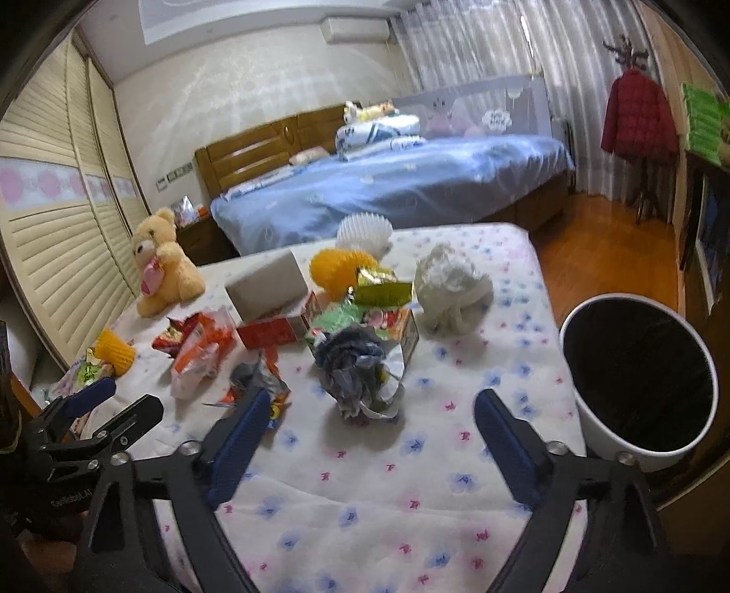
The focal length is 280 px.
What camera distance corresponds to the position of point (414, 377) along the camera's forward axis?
209 mm

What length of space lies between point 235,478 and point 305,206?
64.9cm

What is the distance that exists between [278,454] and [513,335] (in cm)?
20.7

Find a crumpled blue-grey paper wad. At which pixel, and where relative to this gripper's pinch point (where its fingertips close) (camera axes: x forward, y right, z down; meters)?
(361, 374), offset (0.048, -0.007, 0.002)

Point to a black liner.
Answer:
[639, 378]

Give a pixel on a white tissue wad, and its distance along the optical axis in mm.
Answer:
(451, 287), 210 mm

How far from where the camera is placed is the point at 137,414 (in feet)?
0.366

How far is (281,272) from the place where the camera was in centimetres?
27.3

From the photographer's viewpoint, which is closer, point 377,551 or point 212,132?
point 377,551

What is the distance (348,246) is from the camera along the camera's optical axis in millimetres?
376

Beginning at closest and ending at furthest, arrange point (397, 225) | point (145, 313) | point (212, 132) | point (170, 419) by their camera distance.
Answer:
point (170, 419)
point (145, 313)
point (397, 225)
point (212, 132)

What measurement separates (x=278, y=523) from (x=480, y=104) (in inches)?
90.37

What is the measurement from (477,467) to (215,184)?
102.25 inches

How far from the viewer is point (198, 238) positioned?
6.195 feet

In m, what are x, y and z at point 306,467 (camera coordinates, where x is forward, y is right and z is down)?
(0.167, -0.043, 0.104)

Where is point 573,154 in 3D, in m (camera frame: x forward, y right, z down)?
(1.575, 1.665, -1.301)

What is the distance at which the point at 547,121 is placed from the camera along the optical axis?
3.913 feet

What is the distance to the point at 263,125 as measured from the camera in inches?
78.67

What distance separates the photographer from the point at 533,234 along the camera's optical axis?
1313 mm

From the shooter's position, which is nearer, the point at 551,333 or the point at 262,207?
the point at 551,333
